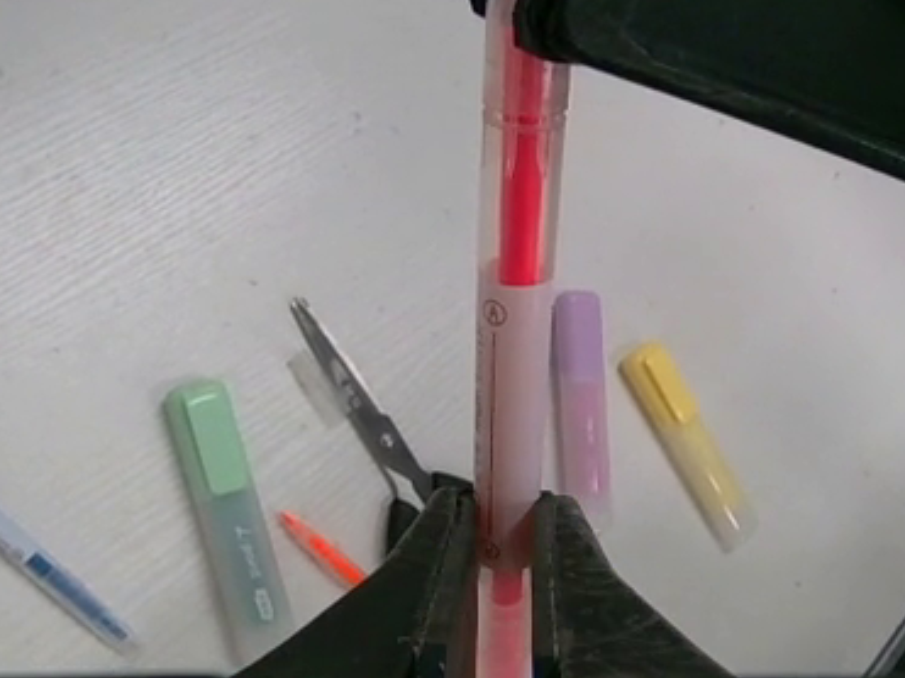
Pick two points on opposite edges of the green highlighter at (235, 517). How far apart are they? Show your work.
Actual size ≈ 2.3 cm
Edges: (200, 528), (259, 511)
Size in pixels = √((259 - 200)² + (528 - 511)²) = 61 px
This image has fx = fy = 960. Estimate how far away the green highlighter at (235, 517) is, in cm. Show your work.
Depth = focal length × actual size / size in pixels = 960 × 2.3 / 61 = 36.2 cm
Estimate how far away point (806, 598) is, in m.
0.537
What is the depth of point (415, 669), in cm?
8.0
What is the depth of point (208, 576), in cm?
37.4
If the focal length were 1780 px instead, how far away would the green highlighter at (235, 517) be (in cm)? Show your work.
Depth = focal length × actual size / size in pixels = 1780 × 2.3 / 61 = 67.1 cm
